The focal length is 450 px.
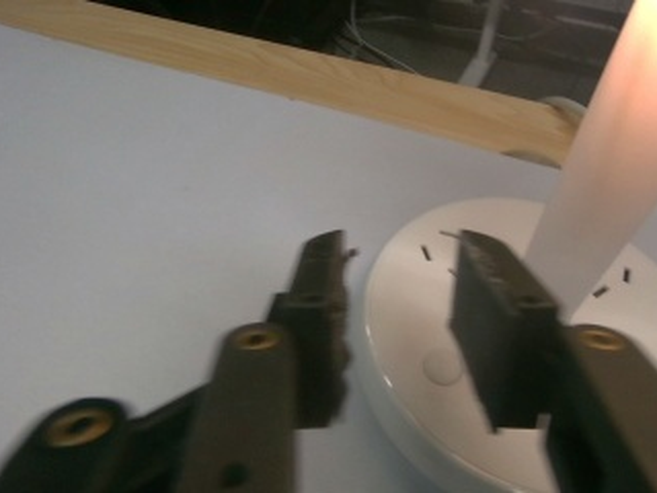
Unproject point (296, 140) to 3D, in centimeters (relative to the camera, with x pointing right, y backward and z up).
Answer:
(-1.8, -25.9, 6.1)

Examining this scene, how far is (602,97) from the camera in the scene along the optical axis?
0.087 m

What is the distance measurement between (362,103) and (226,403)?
28.9 cm

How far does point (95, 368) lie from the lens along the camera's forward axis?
0.172 m

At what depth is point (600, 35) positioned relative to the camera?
5.230ft

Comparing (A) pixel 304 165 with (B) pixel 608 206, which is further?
(A) pixel 304 165

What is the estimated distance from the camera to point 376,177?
0.778 feet

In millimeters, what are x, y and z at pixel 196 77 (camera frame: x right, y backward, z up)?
(-88, -305, 114)

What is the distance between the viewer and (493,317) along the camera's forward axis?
80 mm

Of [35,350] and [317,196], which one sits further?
[317,196]

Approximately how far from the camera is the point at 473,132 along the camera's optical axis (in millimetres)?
294

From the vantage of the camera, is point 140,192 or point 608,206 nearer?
point 608,206

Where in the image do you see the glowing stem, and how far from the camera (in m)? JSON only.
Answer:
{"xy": [641, 134], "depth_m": 0.083}

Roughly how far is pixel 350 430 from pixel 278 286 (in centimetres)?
6.8

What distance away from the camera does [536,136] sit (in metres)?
0.291

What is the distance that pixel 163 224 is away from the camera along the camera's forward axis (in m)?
0.218

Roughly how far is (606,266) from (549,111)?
23.8 centimetres

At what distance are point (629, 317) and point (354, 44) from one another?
1.710 m
